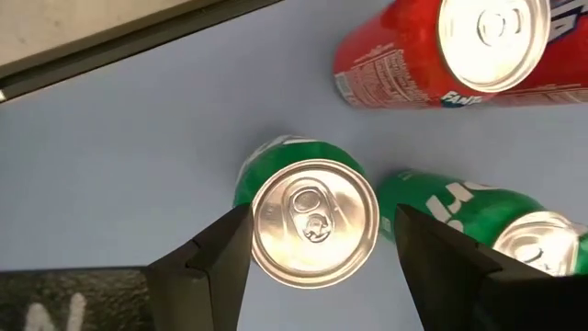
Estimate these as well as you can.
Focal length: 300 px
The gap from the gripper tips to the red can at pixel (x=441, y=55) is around 8 cm.
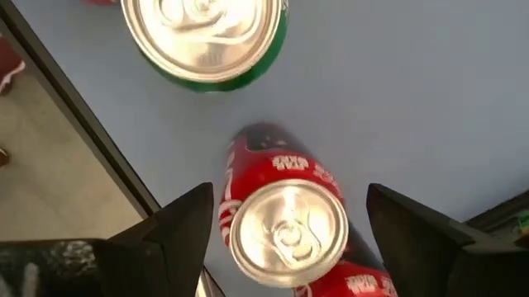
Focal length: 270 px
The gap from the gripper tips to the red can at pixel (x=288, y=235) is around 2 cm.
